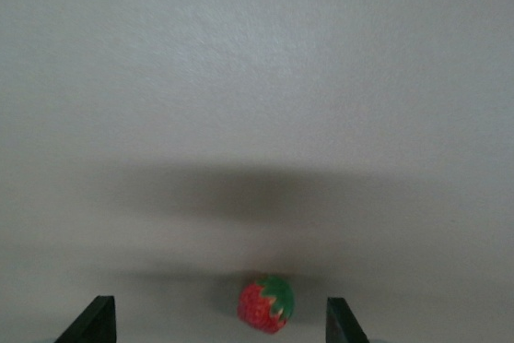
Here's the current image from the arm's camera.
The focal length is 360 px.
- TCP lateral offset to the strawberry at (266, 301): right 0.9 inches
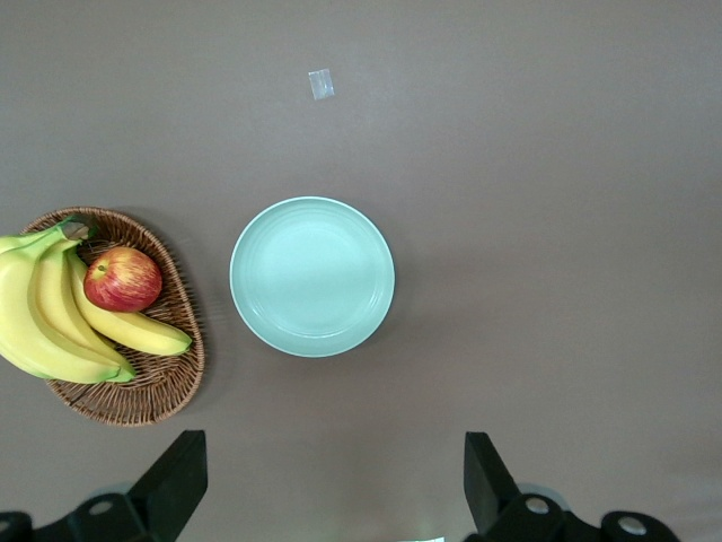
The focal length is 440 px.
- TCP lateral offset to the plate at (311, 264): left 2.2 inches
